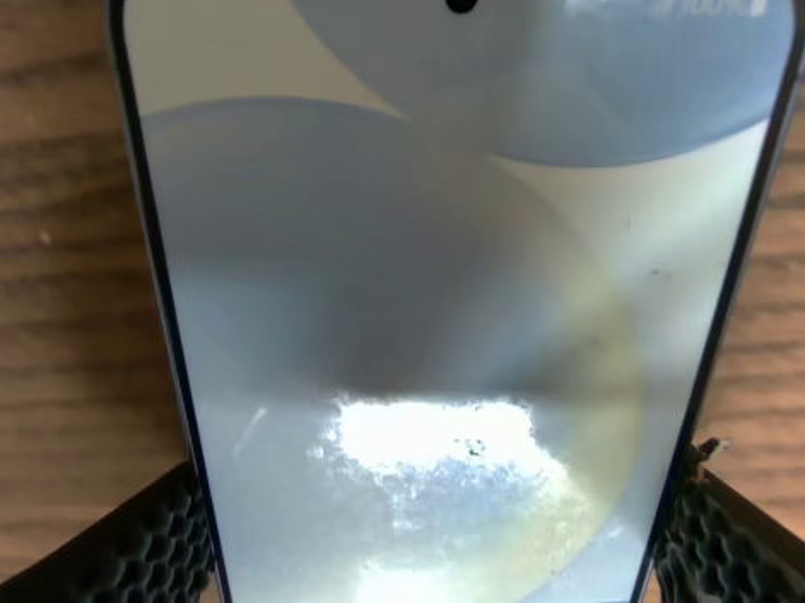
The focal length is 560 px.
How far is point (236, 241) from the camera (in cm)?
7.1
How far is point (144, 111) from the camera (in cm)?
6.4
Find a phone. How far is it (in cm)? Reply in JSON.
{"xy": [455, 166], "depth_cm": 6.6}
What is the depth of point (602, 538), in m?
0.092
